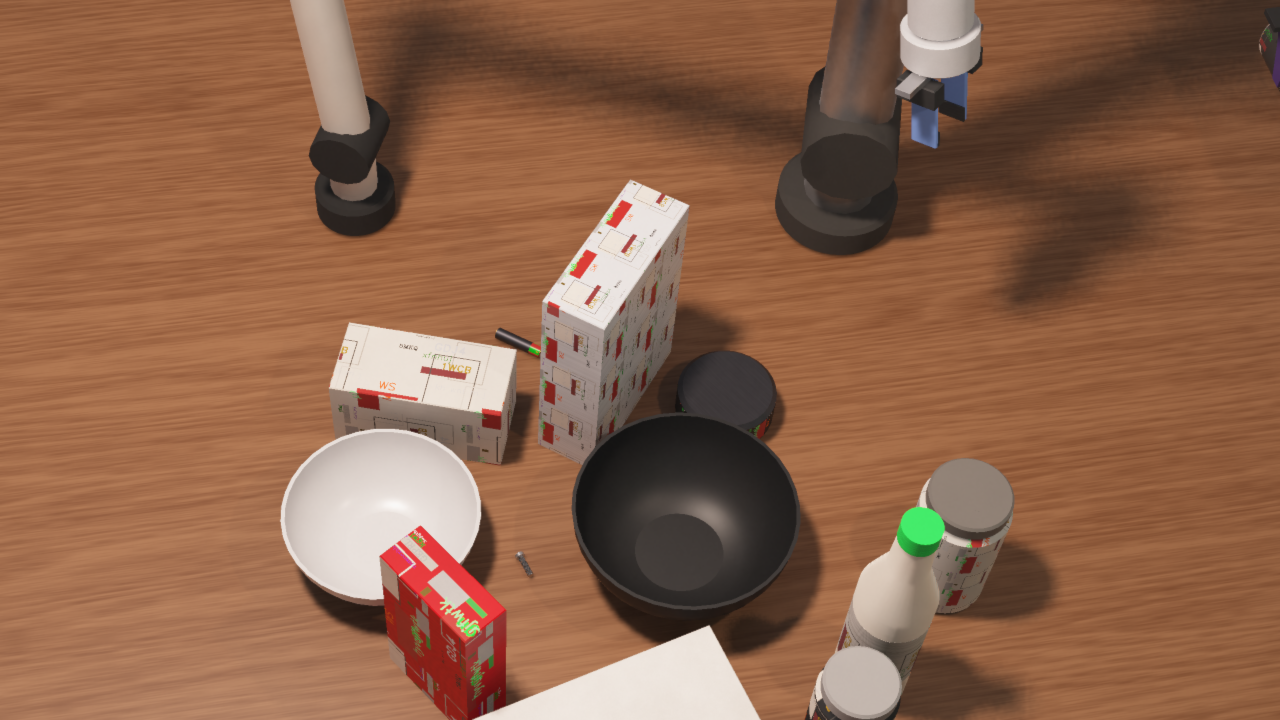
**Question:** The battery seen at (x=518, y=342) is how far from the camera?
**Answer:** 5.2 feet

**Question:** How far is the can seen at (x=728, y=390) from me, looking through this camera?
**Answer:** 5.1 feet

**Question:** From the camera, how far is the bowl seen at (x=375, y=507)?
**Answer:** 4.9 feet

**Question:** Is the box seen at (x=444, y=628) more remote from the camera than point (x=339, y=213)?
**Answer:** No

**Question:** How far into the scene is point (x=405, y=475), counting from the camera?
**Answer:** 4.9 feet

